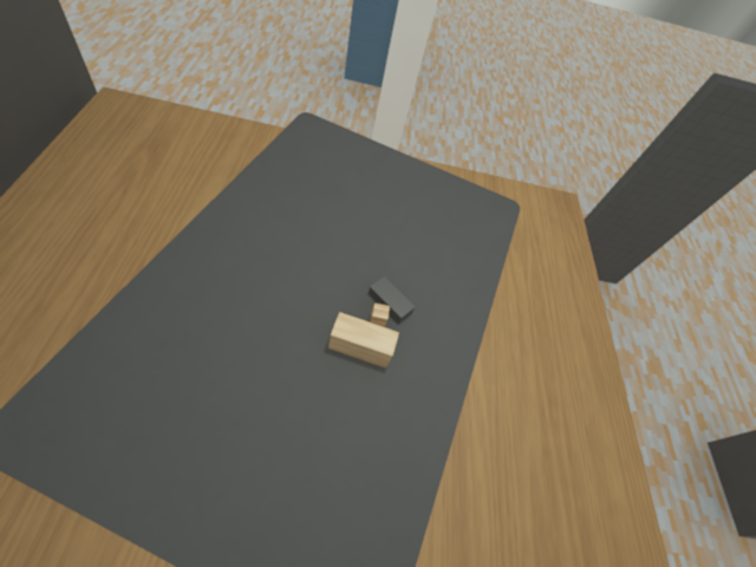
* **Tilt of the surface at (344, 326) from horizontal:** 0 deg
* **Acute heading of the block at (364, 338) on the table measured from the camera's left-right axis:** 16 deg
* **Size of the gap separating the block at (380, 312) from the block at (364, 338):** 17 millimeters
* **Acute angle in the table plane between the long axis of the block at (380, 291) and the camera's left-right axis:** 47 deg
